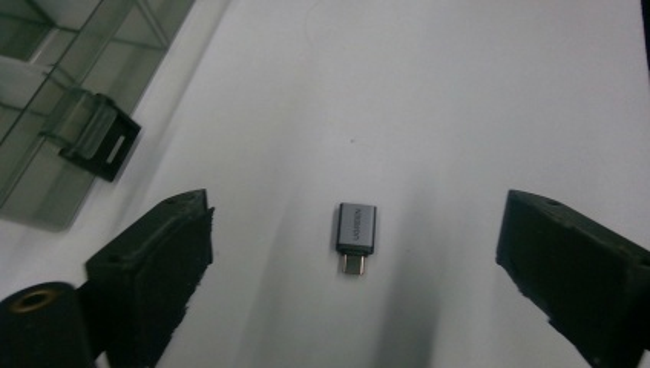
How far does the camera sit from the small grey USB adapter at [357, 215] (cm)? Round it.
13cm
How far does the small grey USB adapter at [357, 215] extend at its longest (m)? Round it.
0.03m
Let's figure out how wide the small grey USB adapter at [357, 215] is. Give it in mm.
14mm
